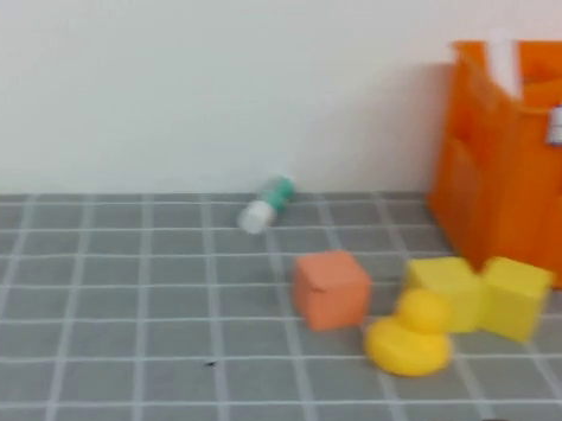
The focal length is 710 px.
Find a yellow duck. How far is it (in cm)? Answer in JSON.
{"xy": [407, 343], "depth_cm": 42.9}
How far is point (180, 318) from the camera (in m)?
0.486
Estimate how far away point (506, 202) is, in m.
0.465
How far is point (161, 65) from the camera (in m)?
0.565
